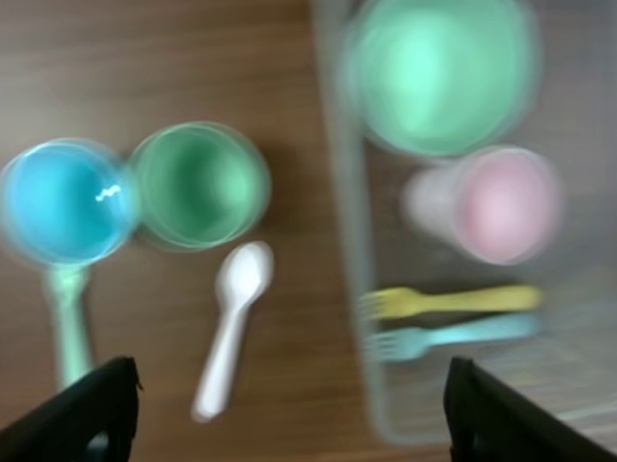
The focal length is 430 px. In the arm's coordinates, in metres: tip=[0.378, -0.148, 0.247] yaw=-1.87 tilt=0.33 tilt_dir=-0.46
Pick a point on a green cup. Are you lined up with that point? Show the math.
Green cup: at (198, 167)
Going straight down, the gripper lands at: (276, 225)
Error right in the image ~ -0.055 m
Error up in the image ~ 0.047 m
Image right, in the arm's axes = (cos(yaw), sin(yaw)) = (cos(-1.87), sin(-1.87)) = (-0.295, -0.956)
Image up, in the arm's axes = (-sin(yaw), cos(yaw)) = (0.956, -0.295)
Move = error right * image right + error up * image up = -0.055 * (-0.295, -0.956) + 0.047 * (0.956, -0.295) = (0.061, 0.039) m
Goal = tip + move = (0.378, -0.148) + (0.061, 0.039) = (0.439, -0.109) m
Distance to move = sqrt(0.061**2 + 0.039**2) = 0.072 m
Lined up (within 0.02 m)? 0.072 >= 0.02, so no
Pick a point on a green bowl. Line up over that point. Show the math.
Green bowl: at (439, 67)
Going straight down, the gripper lands at: (276, 225)
Error right in the image ~ 0.124 m
Error up in the image ~ 0.125 m
Image right, in the arm's axes = (cos(yaw), sin(yaw)) = (cos(-1.87), sin(-1.87)) = (-0.295, -0.956)
Image up, in the arm's axes = (-sin(yaw), cos(yaw)) = (0.956, -0.295)
Move = error right * image right + error up * image up = 0.124 * (-0.295, -0.956) + 0.125 * (0.956, -0.295) = (0.083, -0.155) m
Goal = tip + move = (0.378, -0.148) + (0.083, -0.155) = (0.461, -0.303) m
Distance to move = sqrt(0.083**2 + (-0.155)**2) = 0.176 m
Lined up to begin with (within 0.02 m)? 0.176 >= 0.02, so no
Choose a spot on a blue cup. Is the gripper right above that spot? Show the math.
Blue cup: at (63, 200)
Going straight down, the gripper lands at: (276, 225)
Error right in the image ~ -0.140 m
Error up in the image ~ 0.024 m
Image right, in the arm's axes = (cos(yaw), sin(yaw)) = (cos(-1.87), sin(-1.87)) = (-0.295, -0.956)
Image up, in the arm's axes = (-sin(yaw), cos(yaw)) = (0.956, -0.295)
Move = error right * image right + error up * image up = -0.140 * (-0.295, -0.956) + 0.024 * (0.956, -0.295) = (0.064, 0.127) m
Goal = tip + move = (0.378, -0.148) + (0.064, 0.127) = (0.442, -0.021) m
Distance to move = sqrt(0.064**2 + 0.127**2) = 0.142 m
Lined up (within 0.02 m)? 0.142 >= 0.02, so no
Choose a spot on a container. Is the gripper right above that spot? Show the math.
Container: at (574, 367)
Going straight down, the gripper lands at: (276, 225)
Error right in the image ~ 0.274 m
Error up in the image ~ -0.130 m
Image right, in the arm's axes = (cos(yaw), sin(yaw)) = (cos(-1.87), sin(-1.87)) = (-0.295, -0.956)
Image up, in the arm's axes = (-sin(yaw), cos(yaw)) = (0.956, -0.295)
Move = error right * image right + error up * image up = 0.274 * (-0.295, -0.956) + (-0.130) * (0.956, -0.295) = (-0.205, -0.224) m
Goal = tip + move = (0.378, -0.148) + (-0.205, -0.224) = (0.173, -0.372) m
Distance to move = sqrt((-0.205)**2 + (-0.224)**2) = 0.304 m
Lined up (within 0.02 m)? 0.304 >= 0.02, so no
